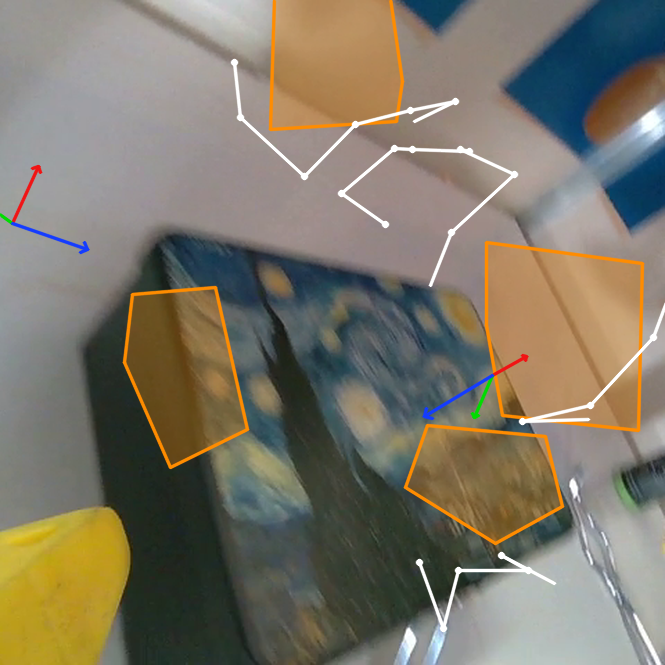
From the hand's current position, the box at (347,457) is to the left.
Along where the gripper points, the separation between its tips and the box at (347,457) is 5 inches.
